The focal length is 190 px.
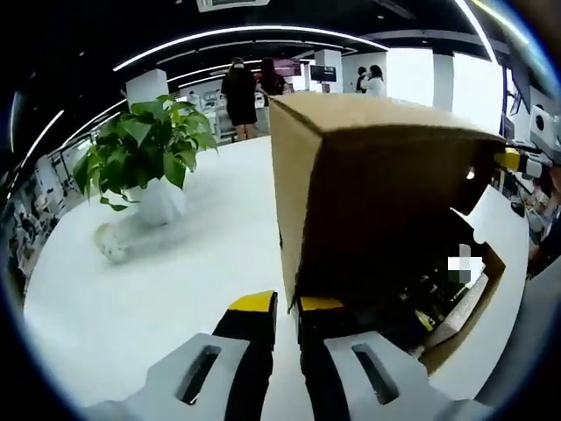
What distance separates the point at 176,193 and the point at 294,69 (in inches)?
132.46

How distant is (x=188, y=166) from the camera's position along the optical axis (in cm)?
33.9

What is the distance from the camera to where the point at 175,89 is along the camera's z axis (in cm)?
434.5

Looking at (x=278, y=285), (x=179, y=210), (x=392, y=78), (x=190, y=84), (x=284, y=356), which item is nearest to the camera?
(x=284, y=356)

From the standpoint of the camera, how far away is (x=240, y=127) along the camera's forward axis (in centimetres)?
251.1

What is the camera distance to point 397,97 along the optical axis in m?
3.979

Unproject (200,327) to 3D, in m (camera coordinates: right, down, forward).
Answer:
(-0.123, 0.167, 0.202)

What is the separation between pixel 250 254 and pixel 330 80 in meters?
4.040

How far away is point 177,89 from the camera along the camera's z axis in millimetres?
4376

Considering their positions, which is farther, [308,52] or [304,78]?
[308,52]

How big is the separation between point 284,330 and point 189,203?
1.356 feet

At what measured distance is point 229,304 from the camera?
0.773ft

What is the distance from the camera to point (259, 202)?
0.440m

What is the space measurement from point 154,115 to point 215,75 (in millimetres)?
6487

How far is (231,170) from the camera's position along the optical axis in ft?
1.991

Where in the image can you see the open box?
[456, 307]

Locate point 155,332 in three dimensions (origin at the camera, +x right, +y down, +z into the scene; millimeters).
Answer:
(-203, 190, 182)

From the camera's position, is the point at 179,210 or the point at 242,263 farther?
the point at 179,210

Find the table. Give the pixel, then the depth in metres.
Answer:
(158, 298), 0.233 metres
